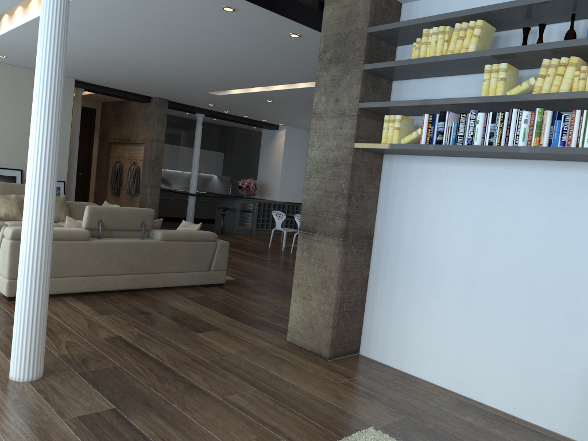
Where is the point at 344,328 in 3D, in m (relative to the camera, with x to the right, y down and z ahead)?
(0.42, 0.90, 4.25)

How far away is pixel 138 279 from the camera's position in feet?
18.7

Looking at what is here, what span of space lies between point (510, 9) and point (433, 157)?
46.2 inches

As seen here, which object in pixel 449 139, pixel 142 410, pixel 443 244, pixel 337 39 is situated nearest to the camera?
pixel 142 410

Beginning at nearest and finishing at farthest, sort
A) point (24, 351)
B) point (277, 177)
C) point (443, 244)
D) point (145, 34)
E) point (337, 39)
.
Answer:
1. point (24, 351)
2. point (443, 244)
3. point (337, 39)
4. point (145, 34)
5. point (277, 177)

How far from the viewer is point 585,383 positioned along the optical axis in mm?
3164

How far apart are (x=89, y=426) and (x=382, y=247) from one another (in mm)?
2581

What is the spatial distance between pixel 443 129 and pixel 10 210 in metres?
6.82

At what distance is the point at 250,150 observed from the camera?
1598cm

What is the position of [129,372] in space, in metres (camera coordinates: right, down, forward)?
(-1.12, 1.04, 3.47)

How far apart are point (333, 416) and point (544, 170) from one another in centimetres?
211

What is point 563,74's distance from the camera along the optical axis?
3.02 meters

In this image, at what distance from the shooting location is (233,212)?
13188 millimetres

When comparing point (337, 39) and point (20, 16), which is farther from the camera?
point (20, 16)

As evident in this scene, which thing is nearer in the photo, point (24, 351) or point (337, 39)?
point (24, 351)

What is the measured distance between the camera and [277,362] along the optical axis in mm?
3997

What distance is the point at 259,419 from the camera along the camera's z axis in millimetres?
3002

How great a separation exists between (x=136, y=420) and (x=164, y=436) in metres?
0.23

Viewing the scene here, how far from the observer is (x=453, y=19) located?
350 centimetres

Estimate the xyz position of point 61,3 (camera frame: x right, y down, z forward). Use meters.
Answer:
(-1.39, -1.30, 3.05)

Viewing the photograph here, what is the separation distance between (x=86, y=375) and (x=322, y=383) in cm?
161

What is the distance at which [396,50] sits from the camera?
4266 mm

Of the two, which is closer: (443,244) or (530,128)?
(530,128)
